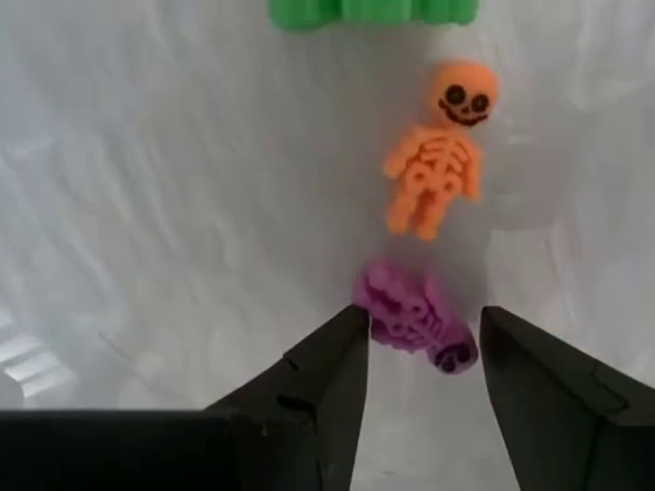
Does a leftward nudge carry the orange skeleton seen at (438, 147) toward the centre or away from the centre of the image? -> toward the centre
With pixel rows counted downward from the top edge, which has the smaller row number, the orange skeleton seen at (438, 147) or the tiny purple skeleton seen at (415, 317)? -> the orange skeleton
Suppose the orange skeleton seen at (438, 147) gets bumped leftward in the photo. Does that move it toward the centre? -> yes
